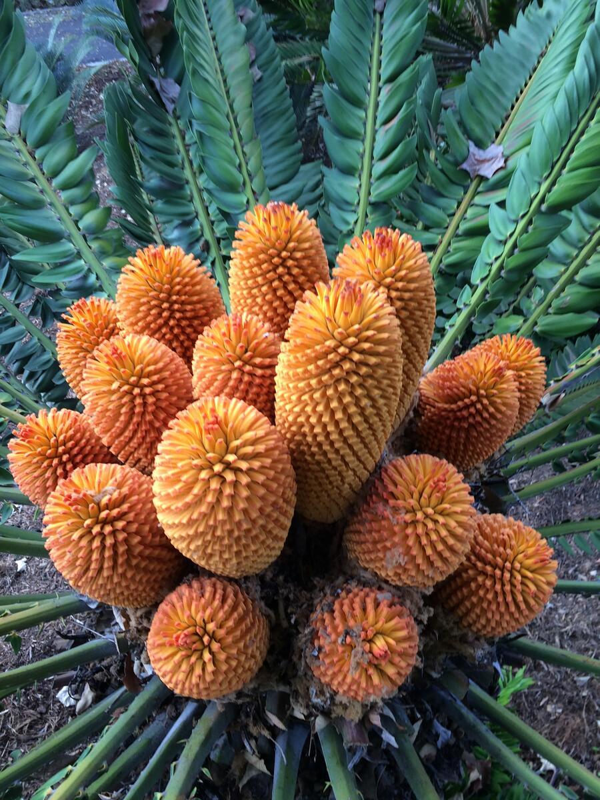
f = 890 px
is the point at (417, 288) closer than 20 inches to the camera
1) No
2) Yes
1)
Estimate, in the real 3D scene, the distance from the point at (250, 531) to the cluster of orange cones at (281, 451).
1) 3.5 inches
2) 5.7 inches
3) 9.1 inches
1)
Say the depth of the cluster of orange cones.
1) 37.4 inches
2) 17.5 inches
1)
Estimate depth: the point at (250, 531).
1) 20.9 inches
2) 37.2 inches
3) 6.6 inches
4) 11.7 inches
2)
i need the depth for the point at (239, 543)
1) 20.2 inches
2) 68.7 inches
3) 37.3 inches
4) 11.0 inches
3)
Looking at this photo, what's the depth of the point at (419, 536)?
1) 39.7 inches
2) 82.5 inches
1)
